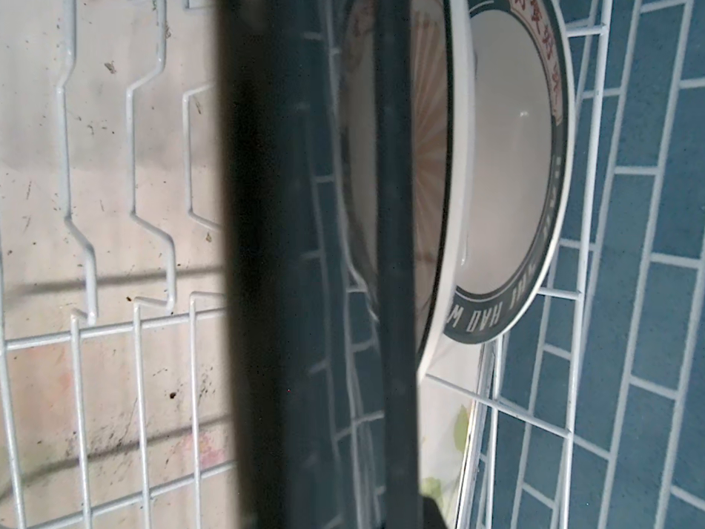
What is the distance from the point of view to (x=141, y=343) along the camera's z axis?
0.27m

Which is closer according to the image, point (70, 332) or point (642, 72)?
point (70, 332)

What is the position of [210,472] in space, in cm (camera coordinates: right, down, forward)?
(-8.2, 11.3, 30.1)

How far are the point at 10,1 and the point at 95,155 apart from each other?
6.7cm

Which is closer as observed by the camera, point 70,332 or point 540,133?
point 540,133

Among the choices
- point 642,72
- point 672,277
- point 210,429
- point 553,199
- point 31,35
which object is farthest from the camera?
point 642,72

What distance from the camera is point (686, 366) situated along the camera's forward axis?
14.34 inches

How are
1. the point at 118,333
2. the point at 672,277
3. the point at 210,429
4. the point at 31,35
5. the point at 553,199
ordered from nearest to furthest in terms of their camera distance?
the point at 553,199 → the point at 31,35 → the point at 118,333 → the point at 210,429 → the point at 672,277

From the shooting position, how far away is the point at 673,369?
0.37 m

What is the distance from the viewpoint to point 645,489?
385 millimetres

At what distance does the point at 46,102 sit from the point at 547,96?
218 mm

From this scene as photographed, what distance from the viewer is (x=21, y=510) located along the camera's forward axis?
23.6cm

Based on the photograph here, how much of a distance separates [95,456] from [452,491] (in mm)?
289

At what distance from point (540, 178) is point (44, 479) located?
0.27m

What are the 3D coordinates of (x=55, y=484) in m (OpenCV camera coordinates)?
(-0.147, 0.101, 0.259)

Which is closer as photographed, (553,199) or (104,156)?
(553,199)

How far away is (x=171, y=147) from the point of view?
260 millimetres

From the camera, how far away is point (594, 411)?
16.58 inches

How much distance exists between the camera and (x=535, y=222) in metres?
0.20

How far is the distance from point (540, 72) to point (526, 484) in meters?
0.39

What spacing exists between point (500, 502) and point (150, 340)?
1.248 ft

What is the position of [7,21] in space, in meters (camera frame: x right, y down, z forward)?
(-0.148, -0.098, 0.215)

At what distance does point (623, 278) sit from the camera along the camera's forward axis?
404 millimetres
